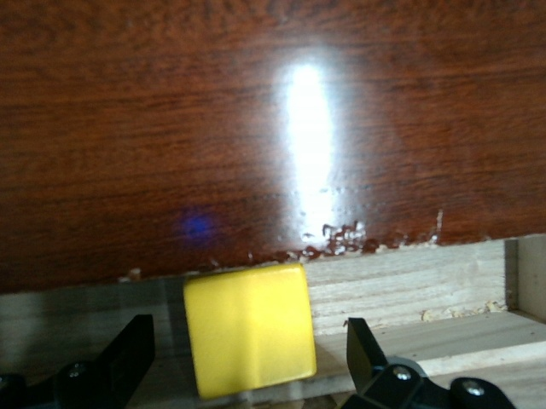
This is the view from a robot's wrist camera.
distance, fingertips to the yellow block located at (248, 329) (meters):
0.034
